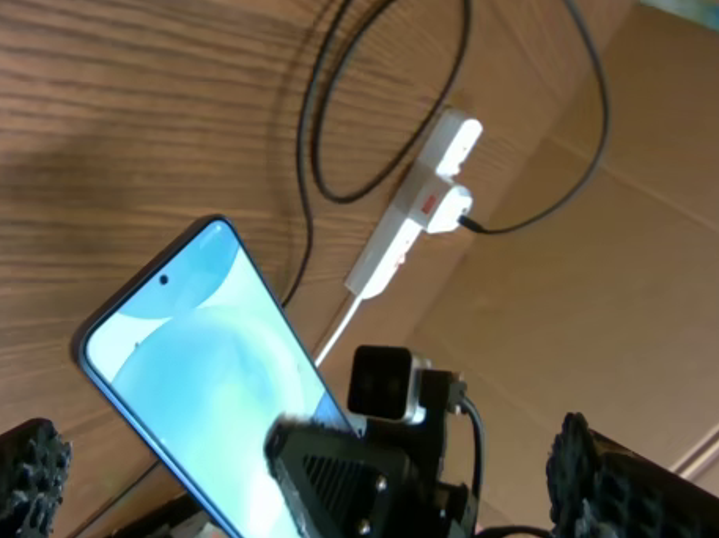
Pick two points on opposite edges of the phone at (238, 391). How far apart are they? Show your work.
Actual size: about 7.2 cm
Endpoints: (162, 458), (298, 339)
Size in the image = sqrt((298 - 162)^2 + (458 - 339)^2) = 181 px
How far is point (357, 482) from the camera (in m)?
0.234
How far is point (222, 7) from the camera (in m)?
0.227
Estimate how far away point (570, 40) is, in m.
0.599
